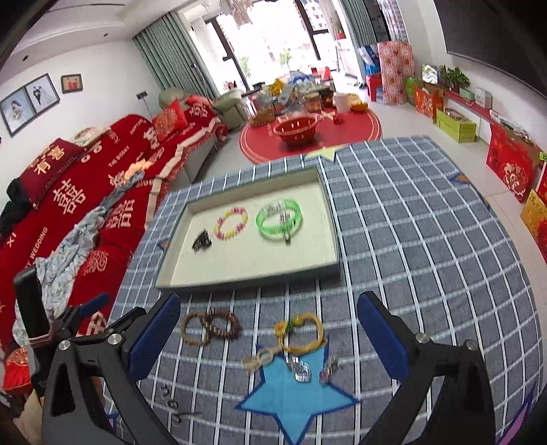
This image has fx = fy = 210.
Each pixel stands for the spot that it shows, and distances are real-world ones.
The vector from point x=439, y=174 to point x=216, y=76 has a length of 3751 millimetres.
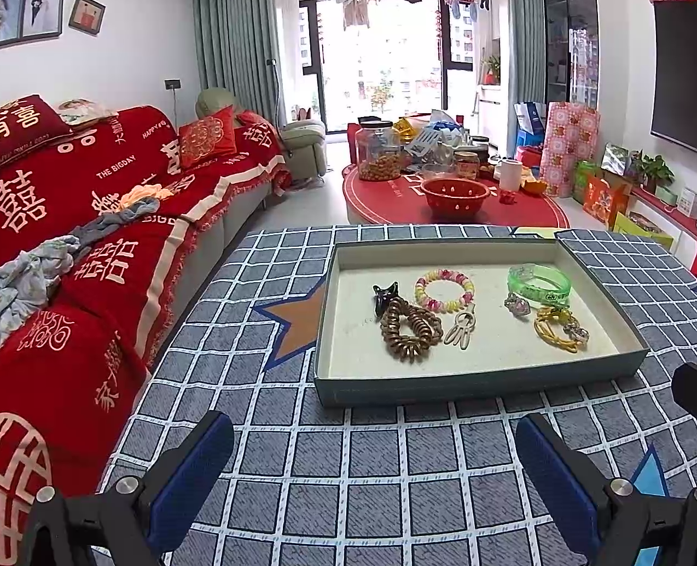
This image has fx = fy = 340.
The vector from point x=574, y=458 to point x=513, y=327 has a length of 246 millimetres.
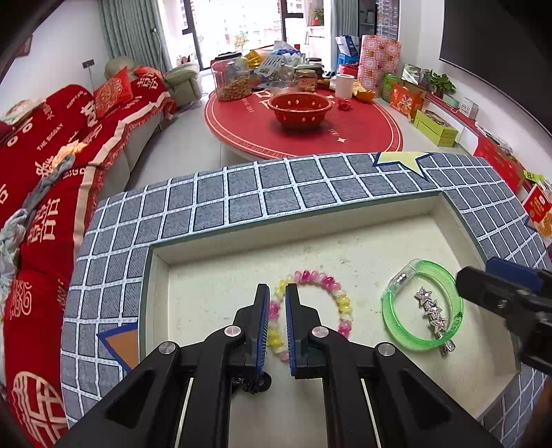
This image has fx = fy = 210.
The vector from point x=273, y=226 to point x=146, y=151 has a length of 1811 millimetres.
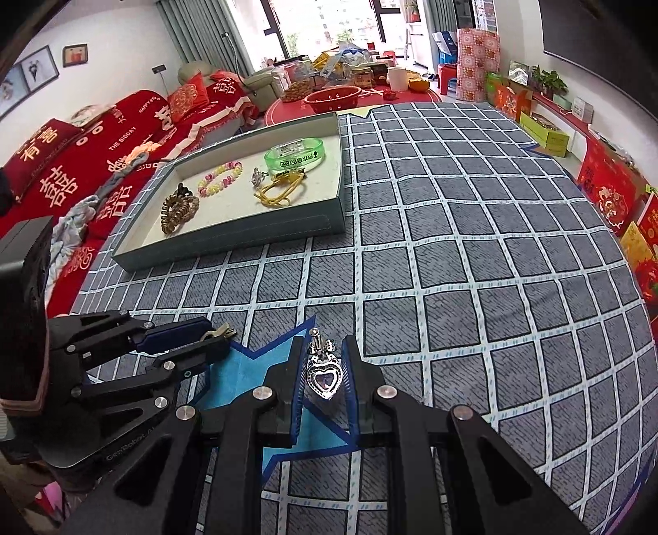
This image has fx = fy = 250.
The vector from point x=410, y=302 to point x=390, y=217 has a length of 81 millimetres.
